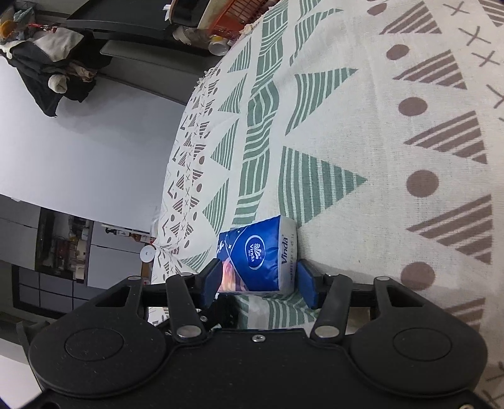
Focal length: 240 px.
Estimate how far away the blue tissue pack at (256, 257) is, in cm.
14.4
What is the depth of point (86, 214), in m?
1.119
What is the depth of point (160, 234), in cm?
51.0
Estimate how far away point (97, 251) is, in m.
2.057
